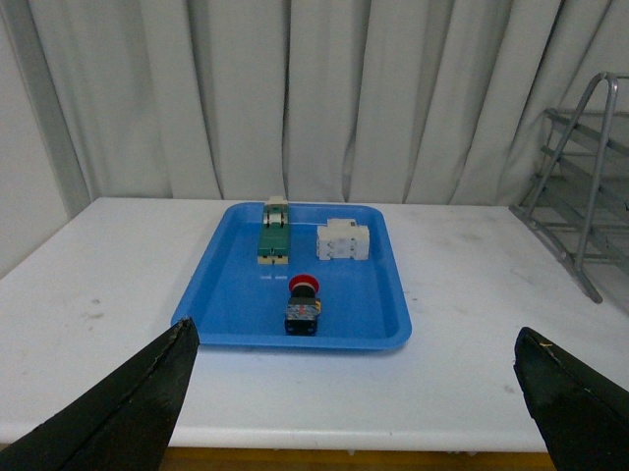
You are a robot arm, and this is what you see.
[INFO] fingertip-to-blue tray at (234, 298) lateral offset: 0.112 meters left
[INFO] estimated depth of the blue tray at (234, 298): 0.512 meters
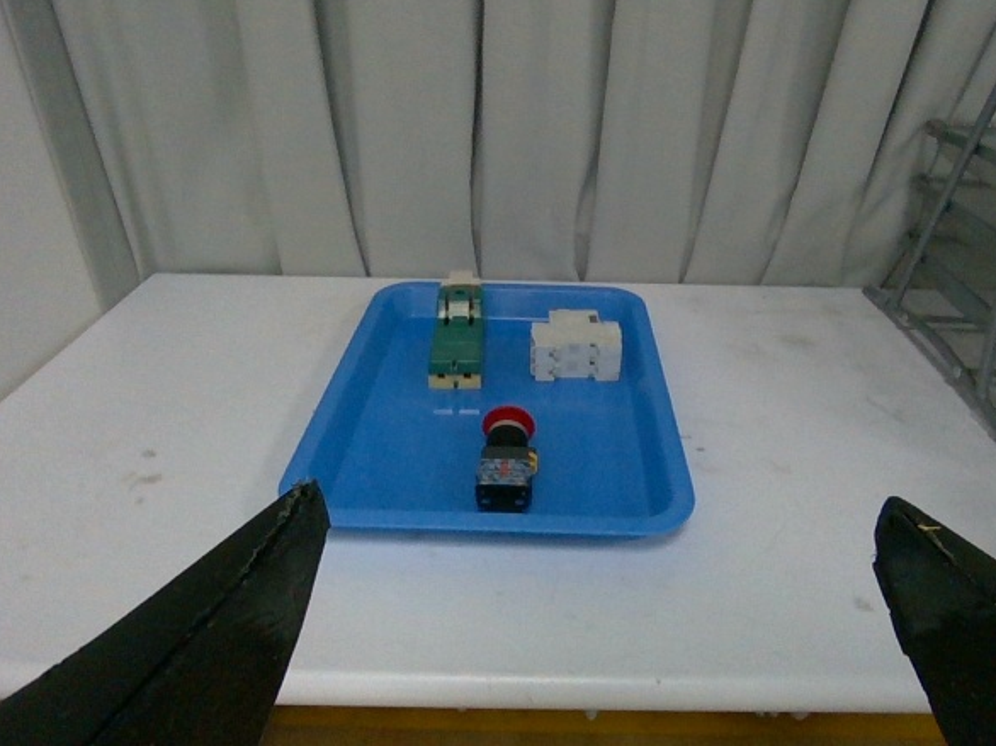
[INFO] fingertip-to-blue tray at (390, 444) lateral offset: 0.113 meters left
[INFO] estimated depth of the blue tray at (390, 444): 0.516 meters
